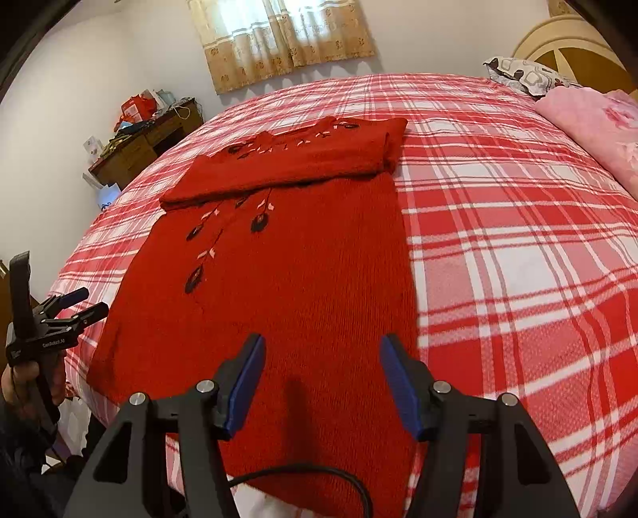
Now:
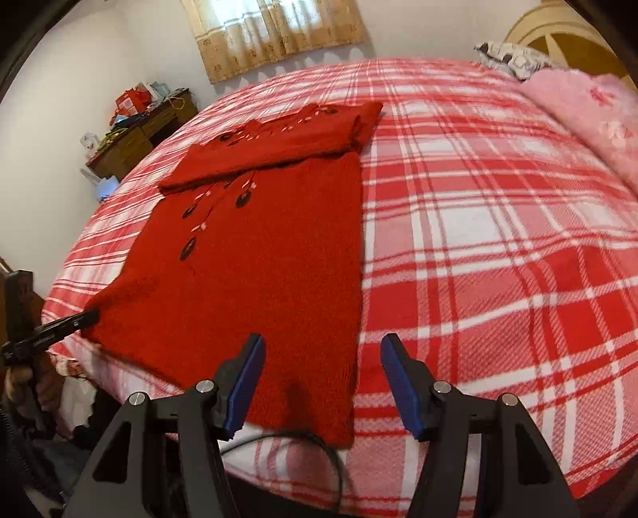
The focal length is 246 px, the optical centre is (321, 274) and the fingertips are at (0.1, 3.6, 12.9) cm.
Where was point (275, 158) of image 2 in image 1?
[293, 176]
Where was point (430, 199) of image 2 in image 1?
[481, 236]
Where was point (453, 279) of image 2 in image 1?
[517, 336]
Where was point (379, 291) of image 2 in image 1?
[439, 351]
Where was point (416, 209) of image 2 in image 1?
[469, 249]
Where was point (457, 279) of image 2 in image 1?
[521, 335]
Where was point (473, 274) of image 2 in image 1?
[535, 329]
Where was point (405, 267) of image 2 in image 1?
[466, 322]
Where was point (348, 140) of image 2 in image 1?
[380, 160]
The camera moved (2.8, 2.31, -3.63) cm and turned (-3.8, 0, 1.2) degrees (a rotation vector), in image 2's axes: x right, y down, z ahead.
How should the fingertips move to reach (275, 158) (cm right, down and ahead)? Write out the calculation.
Match in image 1: (293, 176)
Lens distortion: too large to triangulate
Depth ≈ 29.8 cm
Right of the camera ≈ -6.1 cm
Down from the camera ≈ -15.5 cm
From the fingertips = (right, down, depth) − fingertips = (-6.1, -15.5, 29.8) − (0.1, 3.6, 12.9) = (-6.2, -19.1, 16.9) cm
Would the fingertips close on that exact spot? no
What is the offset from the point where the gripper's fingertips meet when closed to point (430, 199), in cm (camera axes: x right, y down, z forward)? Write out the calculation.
Match in image 1: (481, 236)
Lens distortion: too large to triangulate
Depth ≈ 19.4 cm
Right of the camera ≈ 9.7 cm
Down from the camera ≈ -6.6 cm
From the fingertips = (right, down, depth) − fingertips = (9.7, -6.6, 19.4) − (0.1, 3.6, 12.9) = (9.6, -10.2, 6.5) cm
Would the fingertips close on that exact spot? no
